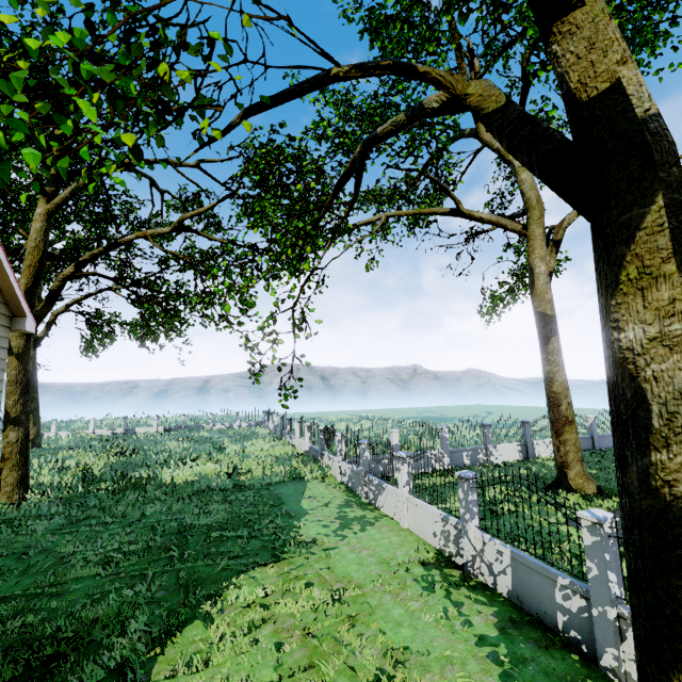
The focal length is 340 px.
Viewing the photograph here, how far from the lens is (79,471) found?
63.4 feet

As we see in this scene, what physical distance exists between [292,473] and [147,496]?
656 centimetres

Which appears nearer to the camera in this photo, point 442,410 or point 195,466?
point 195,466

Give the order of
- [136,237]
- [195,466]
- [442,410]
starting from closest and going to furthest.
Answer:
[136,237], [195,466], [442,410]

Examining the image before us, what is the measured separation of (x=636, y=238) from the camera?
242 cm

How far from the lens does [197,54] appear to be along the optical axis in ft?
14.0

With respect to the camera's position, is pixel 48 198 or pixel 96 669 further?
pixel 48 198

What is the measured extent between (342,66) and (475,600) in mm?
9826

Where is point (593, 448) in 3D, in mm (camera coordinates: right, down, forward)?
(17610, 7484, 23828)

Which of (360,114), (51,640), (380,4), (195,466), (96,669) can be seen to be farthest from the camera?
(360,114)

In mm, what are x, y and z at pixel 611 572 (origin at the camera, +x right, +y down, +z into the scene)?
(4382, 3760, 5531)

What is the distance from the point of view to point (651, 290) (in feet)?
7.66

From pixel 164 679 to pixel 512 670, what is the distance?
5.47 m

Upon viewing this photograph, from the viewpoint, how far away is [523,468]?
19.4 metres

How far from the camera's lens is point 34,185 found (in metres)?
4.31

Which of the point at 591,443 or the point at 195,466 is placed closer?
the point at 195,466

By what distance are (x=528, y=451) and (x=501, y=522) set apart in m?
11.7

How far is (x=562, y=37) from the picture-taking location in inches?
118

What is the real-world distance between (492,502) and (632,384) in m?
14.0

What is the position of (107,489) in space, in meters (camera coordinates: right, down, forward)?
(-10.49, 6.67, 15.29)

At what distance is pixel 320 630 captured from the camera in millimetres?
6418

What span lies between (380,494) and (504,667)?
7.78m

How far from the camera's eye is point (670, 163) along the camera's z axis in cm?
242
